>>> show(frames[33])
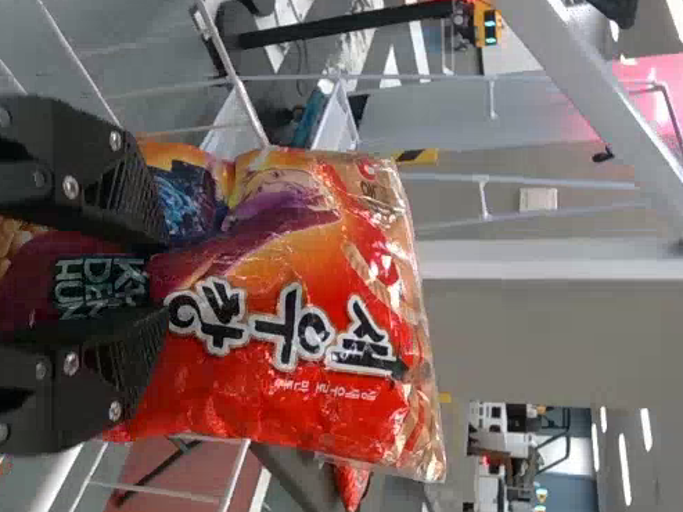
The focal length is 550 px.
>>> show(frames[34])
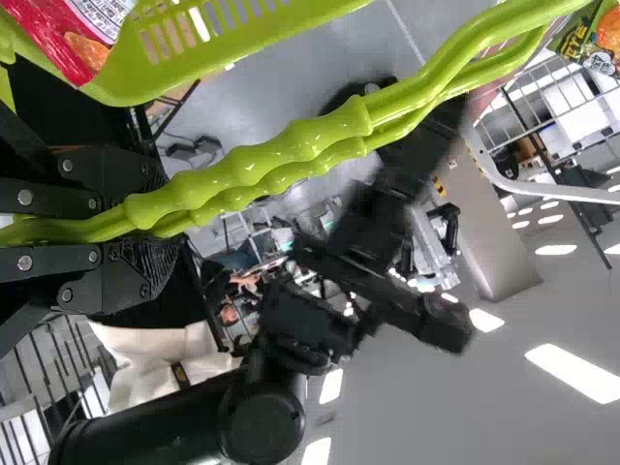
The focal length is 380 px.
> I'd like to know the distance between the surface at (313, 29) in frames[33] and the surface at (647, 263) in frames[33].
about 85.2 inches
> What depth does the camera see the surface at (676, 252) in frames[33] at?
about 10.0 inches
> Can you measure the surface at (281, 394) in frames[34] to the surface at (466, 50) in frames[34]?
about 11.3 inches
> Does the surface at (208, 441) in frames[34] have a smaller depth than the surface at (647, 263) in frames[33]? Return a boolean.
false
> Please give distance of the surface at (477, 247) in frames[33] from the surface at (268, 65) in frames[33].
about 100.4 inches
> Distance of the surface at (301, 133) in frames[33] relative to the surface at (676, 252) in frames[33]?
about 106.4 inches
